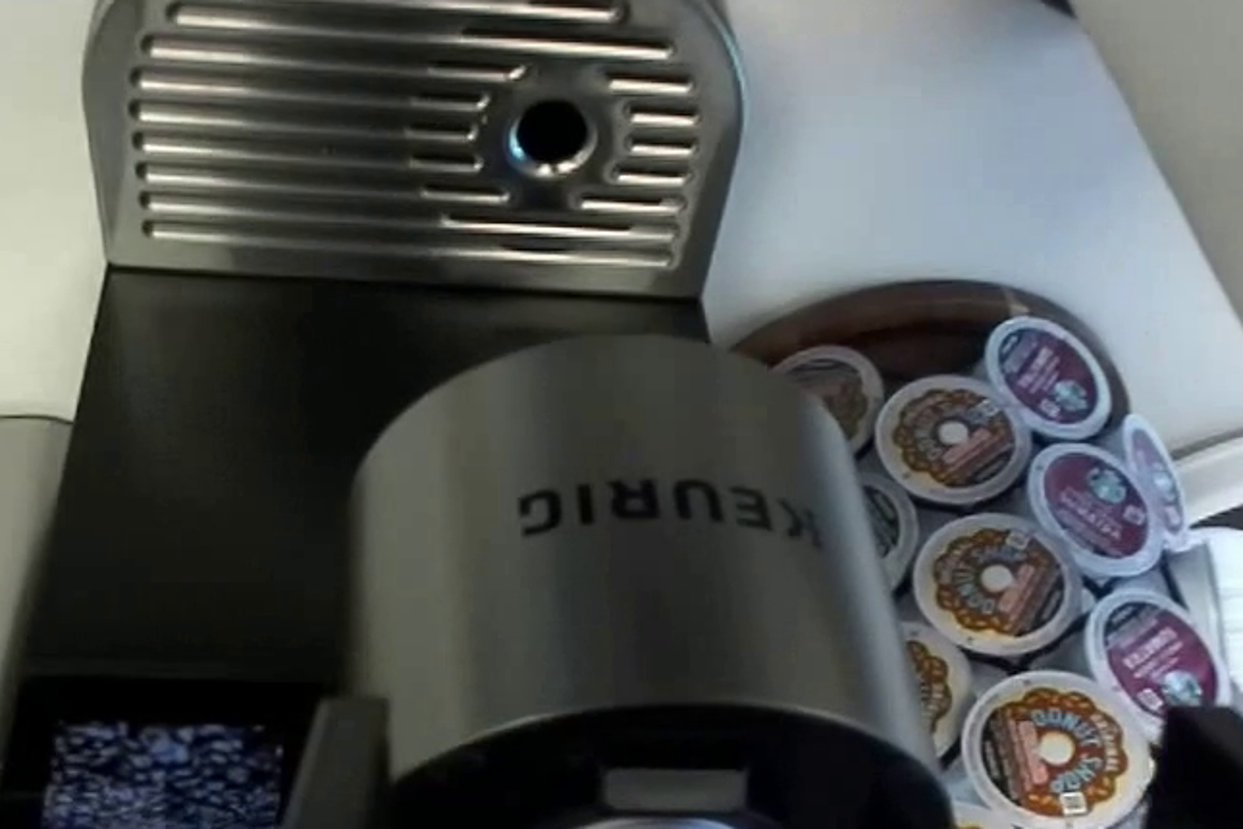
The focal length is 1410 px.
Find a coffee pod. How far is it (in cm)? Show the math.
Pixel: (1041, 367)
Opposite edges: (1003, 323), (1097, 433)
Apparent span = sqrt((1097 - 1003)**2 + (433 - 323)**2) = 145 px
True span ~ 5.2 cm
Depth = focal length * true span / apparent span = 1410 * 5.2 / 145 = 50.6 cm
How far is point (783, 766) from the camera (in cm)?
25.3
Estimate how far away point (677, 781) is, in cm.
25.2
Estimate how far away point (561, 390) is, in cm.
27.6
